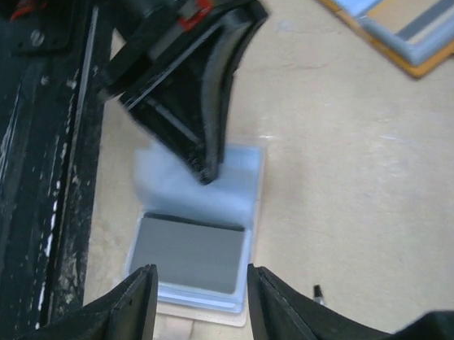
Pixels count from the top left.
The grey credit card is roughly 0.053 m across.
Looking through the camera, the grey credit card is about 0.294 m away.
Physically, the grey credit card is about 0.089 m in length.
